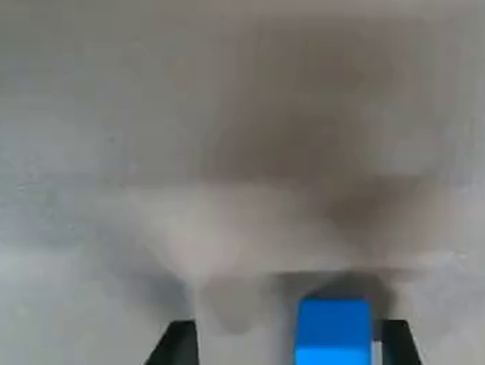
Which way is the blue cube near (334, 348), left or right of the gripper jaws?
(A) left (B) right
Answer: B
